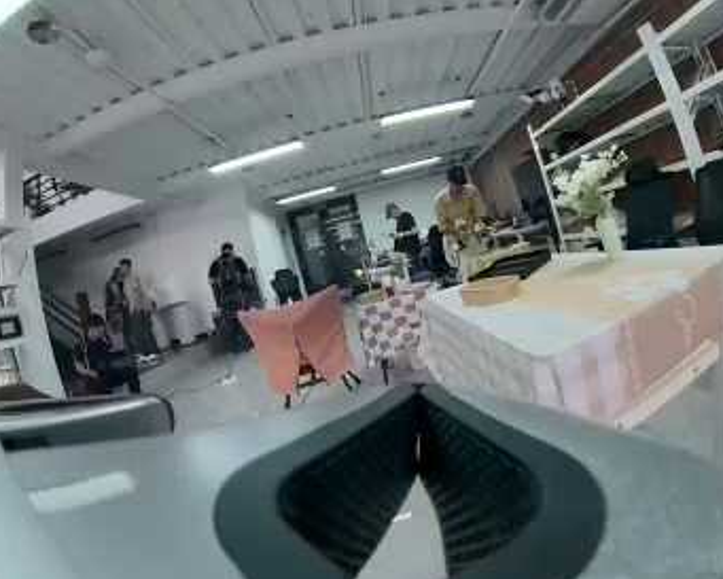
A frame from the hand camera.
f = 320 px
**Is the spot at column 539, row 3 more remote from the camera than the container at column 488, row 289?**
Yes

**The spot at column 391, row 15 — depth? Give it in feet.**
6.7

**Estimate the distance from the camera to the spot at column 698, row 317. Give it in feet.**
1.4

